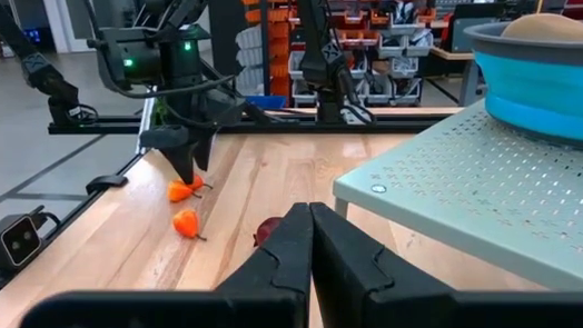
- estimated depth of pixel x=329, y=281 (cm): 8.0
- estimated depth of pixel x=462, y=105 (cm): 263.1
- estimated depth of pixel x=395, y=197 (cm): 22.5
- estimated depth of pixel x=174, y=58 (cm): 45.5
